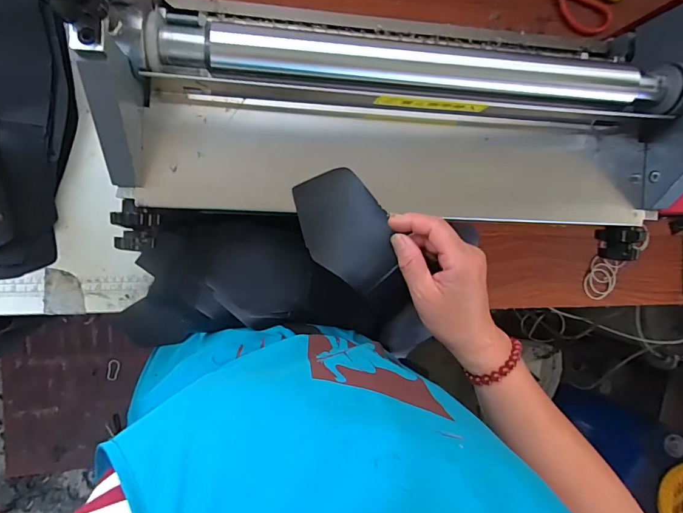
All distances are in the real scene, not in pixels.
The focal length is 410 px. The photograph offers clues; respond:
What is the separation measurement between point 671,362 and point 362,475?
130.6 centimetres

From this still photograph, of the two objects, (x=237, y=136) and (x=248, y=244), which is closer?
(x=237, y=136)

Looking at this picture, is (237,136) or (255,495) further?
(237,136)

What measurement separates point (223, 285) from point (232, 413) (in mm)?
257

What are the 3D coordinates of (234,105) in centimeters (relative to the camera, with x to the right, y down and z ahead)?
(-9.7, -13.5, 35.7)

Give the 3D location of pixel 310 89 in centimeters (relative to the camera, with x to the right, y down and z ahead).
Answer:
(-2.9, -15.2, 36.7)

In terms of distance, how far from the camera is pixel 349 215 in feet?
1.227

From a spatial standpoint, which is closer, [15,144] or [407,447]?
[407,447]

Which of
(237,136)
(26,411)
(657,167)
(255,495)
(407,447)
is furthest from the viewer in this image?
(26,411)

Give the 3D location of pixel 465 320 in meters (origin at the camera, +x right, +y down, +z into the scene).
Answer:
(0.099, 0.051, 0.345)

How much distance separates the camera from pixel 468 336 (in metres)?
0.348

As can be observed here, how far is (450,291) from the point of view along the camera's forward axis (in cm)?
34.1

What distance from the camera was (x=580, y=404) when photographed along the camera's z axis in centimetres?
134.5

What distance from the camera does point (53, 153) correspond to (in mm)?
477

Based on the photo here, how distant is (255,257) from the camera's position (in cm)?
45.7

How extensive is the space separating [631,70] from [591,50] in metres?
0.098

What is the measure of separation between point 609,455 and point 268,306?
44.82 inches

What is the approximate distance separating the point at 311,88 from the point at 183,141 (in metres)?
0.123

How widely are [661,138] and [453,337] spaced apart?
0.999 ft

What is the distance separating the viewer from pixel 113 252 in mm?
526

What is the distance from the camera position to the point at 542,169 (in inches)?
18.48

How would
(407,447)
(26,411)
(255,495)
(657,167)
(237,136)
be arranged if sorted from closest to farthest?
(255,495)
(407,447)
(237,136)
(657,167)
(26,411)

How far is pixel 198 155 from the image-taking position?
35.3 centimetres
